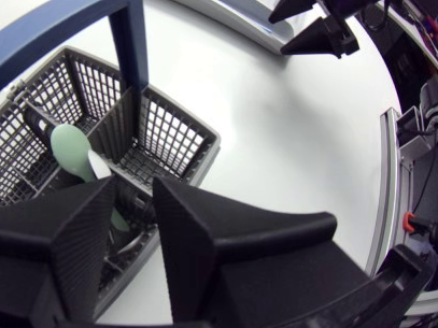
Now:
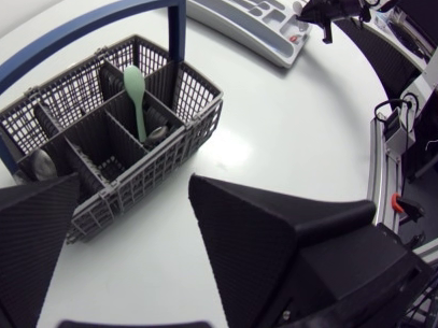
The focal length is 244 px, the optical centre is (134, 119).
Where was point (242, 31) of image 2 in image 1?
[223, 8]
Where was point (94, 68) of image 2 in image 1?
[13, 117]
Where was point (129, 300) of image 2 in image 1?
out of view
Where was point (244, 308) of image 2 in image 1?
on the gripper
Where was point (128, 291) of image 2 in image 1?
out of view
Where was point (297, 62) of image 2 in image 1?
hidden
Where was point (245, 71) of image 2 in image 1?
[233, 64]
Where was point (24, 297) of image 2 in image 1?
on the gripper
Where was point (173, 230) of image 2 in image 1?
[152, 302]
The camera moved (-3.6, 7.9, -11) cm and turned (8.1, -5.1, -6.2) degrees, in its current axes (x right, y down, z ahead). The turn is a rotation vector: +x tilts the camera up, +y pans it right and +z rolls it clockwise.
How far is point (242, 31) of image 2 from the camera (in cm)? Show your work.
Match in image 1: (223, 8)
Lens distortion: too large to triangulate
Estimated depth ≈ 45.5 cm
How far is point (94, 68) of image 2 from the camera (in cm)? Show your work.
Match in image 1: (13, 117)
Lens distortion: too large to triangulate
Estimated depth ≈ 30.4 cm
